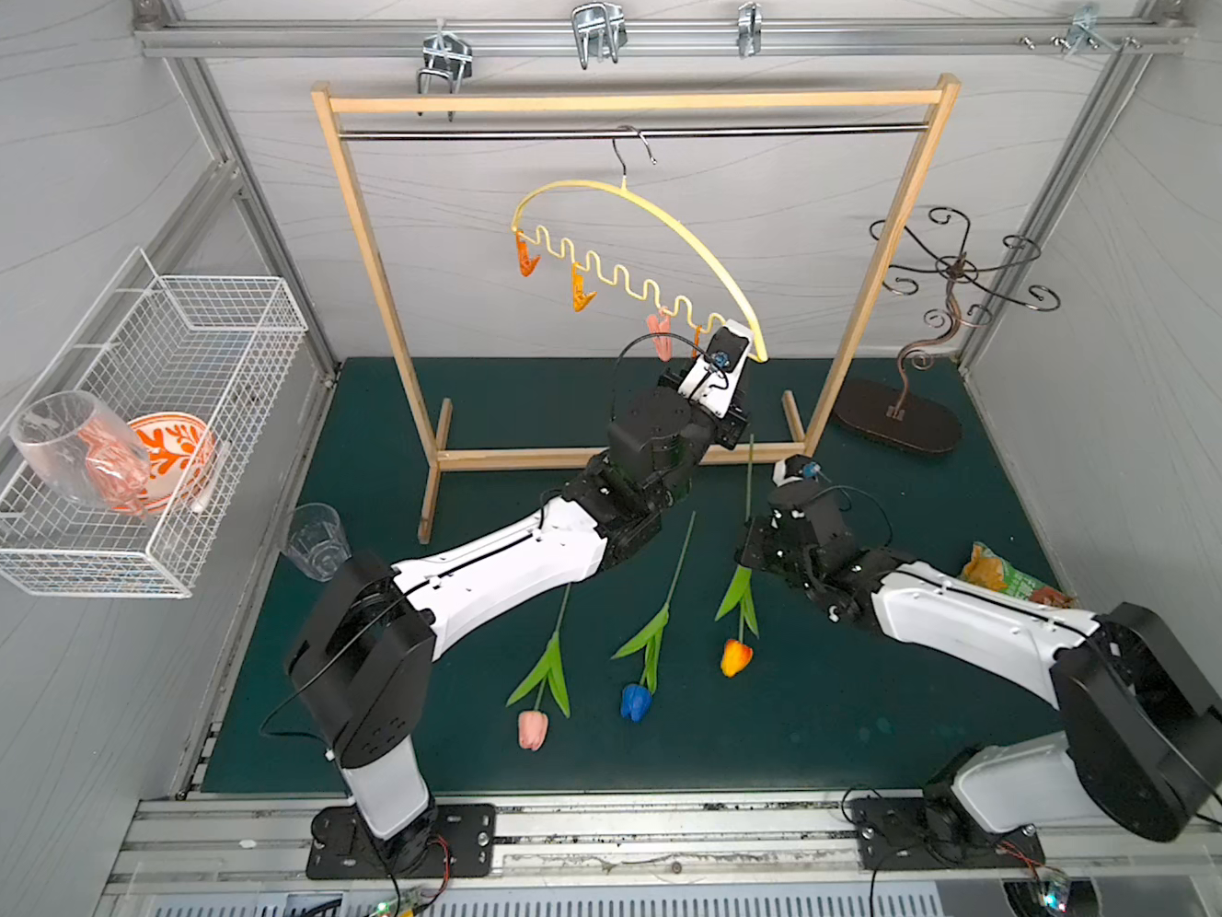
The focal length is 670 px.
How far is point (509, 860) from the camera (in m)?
0.742
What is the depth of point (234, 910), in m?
0.712
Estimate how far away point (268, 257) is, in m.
1.060
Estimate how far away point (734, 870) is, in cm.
74.0
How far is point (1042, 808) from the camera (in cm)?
56.2
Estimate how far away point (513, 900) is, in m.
0.717
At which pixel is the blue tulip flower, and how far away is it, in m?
(637, 698), 0.826 m
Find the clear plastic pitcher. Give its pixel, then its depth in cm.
(67, 437), 49.1 cm
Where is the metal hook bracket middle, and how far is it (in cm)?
(599, 27), 78.3 cm
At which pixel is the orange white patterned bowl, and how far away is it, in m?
(179, 448), 0.690 m
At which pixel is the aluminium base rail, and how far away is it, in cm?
(173, 838), 75.0 cm
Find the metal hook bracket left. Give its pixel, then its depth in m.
(447, 54), 0.805 m
